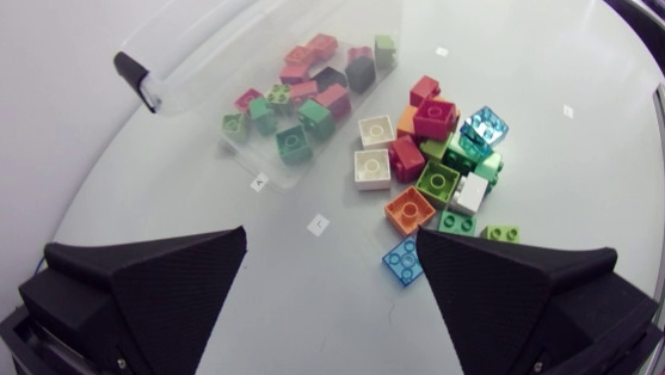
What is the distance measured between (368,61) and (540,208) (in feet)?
0.763

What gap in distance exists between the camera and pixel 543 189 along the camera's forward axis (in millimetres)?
215

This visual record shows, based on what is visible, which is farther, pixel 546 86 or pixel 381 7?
pixel 546 86

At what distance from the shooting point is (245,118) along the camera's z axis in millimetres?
168

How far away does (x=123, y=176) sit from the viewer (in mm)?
354

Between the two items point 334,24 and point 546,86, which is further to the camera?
point 546,86

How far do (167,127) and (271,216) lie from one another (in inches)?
10.31

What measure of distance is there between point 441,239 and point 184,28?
29.9cm

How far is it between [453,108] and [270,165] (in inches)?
6.58

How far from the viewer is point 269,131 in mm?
195

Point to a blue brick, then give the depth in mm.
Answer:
(401, 260), 207 mm

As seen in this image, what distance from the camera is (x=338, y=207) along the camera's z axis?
25.8cm

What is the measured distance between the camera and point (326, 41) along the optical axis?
0.185 metres

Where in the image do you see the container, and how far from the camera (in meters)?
[140, 75], 0.118 meters

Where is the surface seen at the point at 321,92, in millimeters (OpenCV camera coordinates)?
(-9, -81, 222)

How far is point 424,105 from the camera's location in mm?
233

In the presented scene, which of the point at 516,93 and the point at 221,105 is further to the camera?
the point at 516,93

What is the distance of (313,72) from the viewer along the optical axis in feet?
0.644

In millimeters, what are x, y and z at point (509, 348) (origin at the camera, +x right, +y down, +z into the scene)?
(41, 39, 45)
